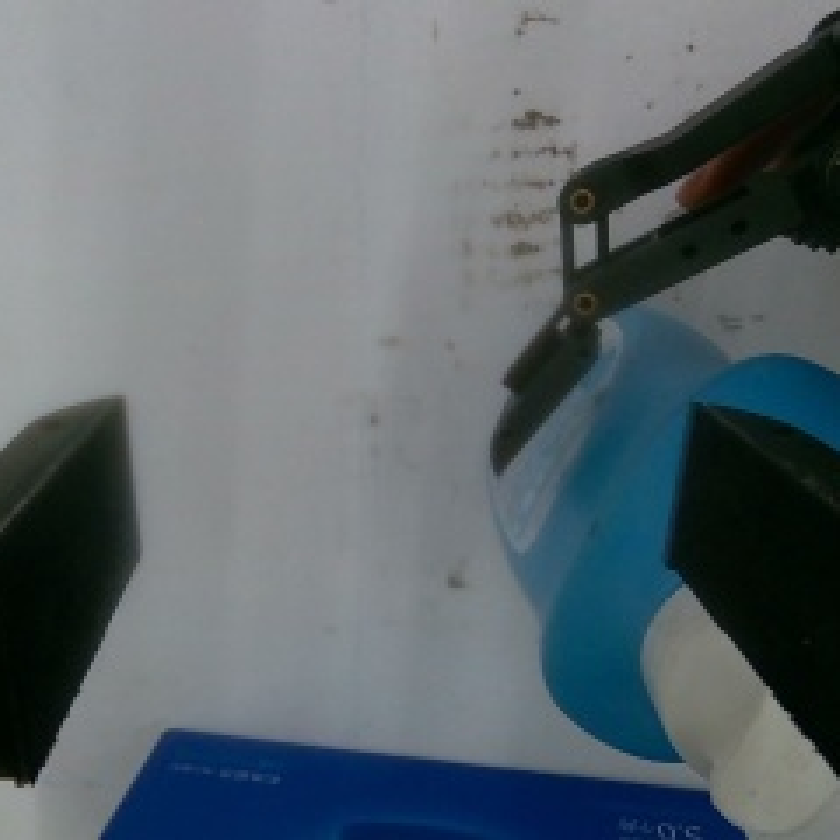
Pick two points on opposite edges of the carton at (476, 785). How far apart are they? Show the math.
Physical span: about 22.4 cm
Edge pixels: (134, 785), (670, 785)
Span in the image = 670 - 134 = 536 px
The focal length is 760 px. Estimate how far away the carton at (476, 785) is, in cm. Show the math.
Depth = focal length * physical span / span in the image = 760 * 22.4 / 536 = 31.8 cm
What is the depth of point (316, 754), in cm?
33.1
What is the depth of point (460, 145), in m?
0.275
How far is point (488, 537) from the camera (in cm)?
30.6
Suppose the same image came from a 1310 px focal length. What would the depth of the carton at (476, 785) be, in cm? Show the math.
Depth = focal length * physical span / span in the image = 1310 * 22.4 / 536 = 54.7 cm
